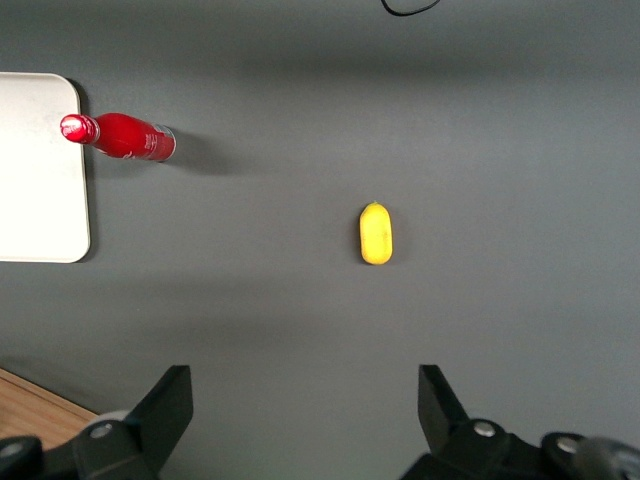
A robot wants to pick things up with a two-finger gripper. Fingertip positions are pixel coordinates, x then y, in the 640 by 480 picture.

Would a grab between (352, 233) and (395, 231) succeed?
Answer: Yes

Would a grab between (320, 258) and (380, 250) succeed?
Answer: No

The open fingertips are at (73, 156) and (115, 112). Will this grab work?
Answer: Yes

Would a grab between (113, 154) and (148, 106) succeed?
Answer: No

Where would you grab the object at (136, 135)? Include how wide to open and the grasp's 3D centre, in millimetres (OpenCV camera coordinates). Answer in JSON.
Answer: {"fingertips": [[81, 100], [109, 162]], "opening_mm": 68, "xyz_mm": [-240, -114, 399]}

